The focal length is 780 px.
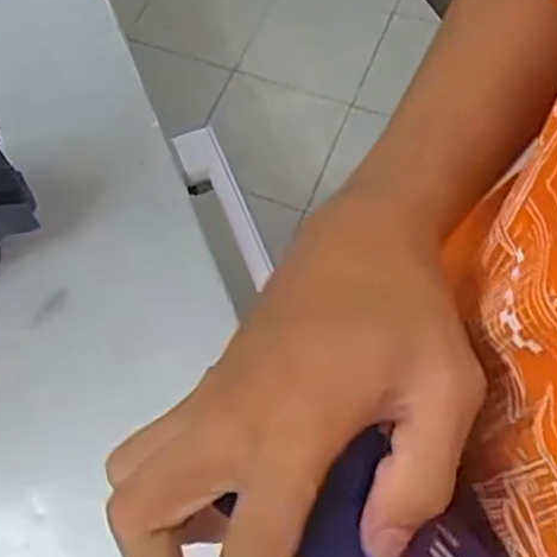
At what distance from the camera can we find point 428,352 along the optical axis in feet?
0.860

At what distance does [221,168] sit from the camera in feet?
2.591

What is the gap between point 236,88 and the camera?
174.3cm

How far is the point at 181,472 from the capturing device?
0.852 ft

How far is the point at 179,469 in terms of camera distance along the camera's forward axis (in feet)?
0.853

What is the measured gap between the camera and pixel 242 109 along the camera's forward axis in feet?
5.557

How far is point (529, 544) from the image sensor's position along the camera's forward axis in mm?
311

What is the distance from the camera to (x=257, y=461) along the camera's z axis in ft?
0.832

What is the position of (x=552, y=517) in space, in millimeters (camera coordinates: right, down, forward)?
(100, 86, 295)

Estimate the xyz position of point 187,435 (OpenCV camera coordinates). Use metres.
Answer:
(-0.031, 0.052, 0.269)

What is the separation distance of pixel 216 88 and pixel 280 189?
0.353 metres

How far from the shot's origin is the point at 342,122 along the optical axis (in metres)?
1.711

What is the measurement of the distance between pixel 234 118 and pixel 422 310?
1.456 meters

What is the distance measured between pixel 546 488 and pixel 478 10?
22.7 centimetres

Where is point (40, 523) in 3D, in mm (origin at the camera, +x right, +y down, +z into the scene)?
(-183, 186, 622)
